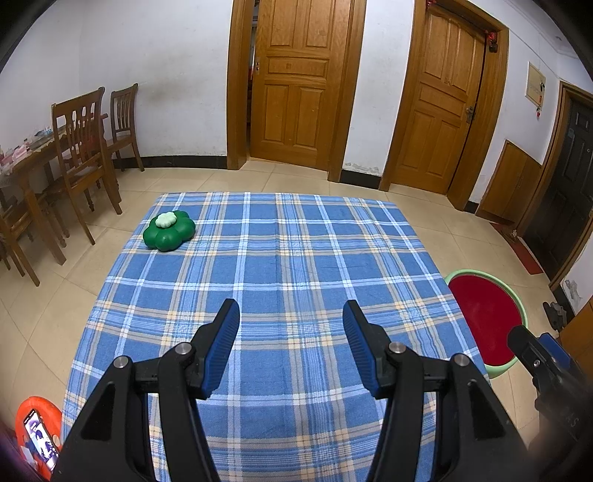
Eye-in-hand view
Question: Estimate the camera's range to the worktop at <282, 267>.
Answer: 1.1 ft

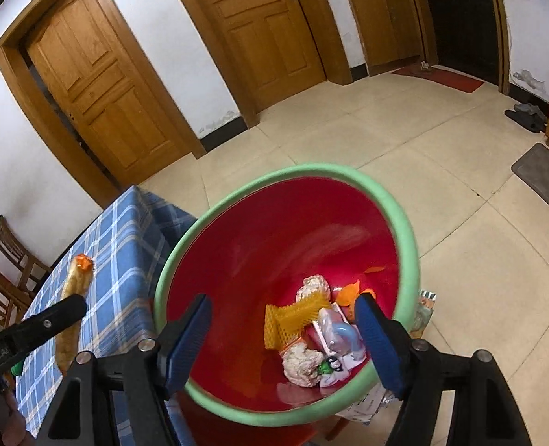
Question: Estimate the camera's range to point <103, 159>.
Answer: 5.4 ft

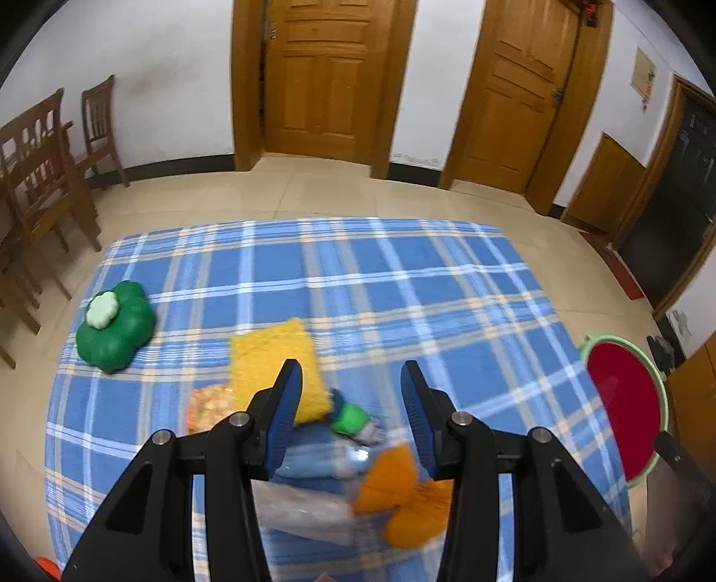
Question: Estimate the camera's range to the small green-and-grey toy-like scrap at <354, 419>.
Answer: 0.5 ft

